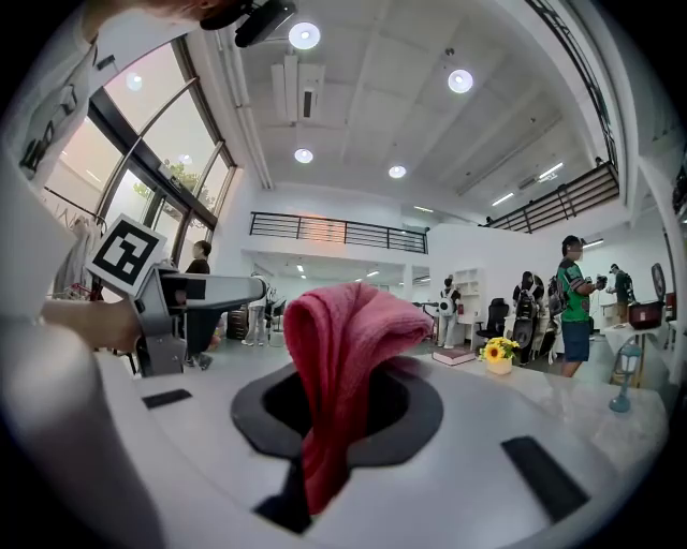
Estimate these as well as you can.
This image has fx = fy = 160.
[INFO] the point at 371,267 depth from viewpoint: 214.7 inches.
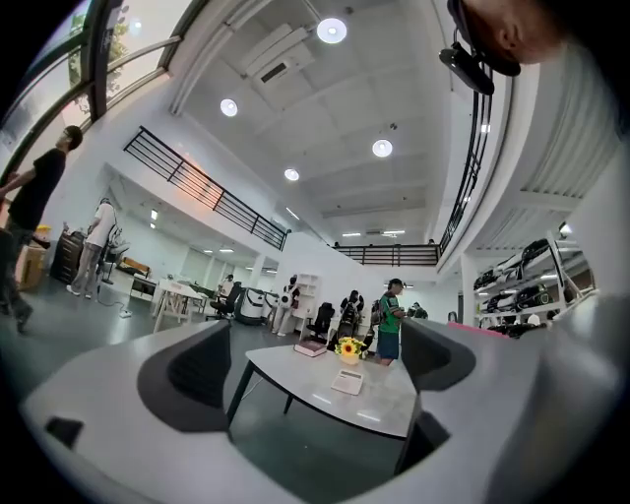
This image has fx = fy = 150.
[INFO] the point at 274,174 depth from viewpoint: 208.8 inches.
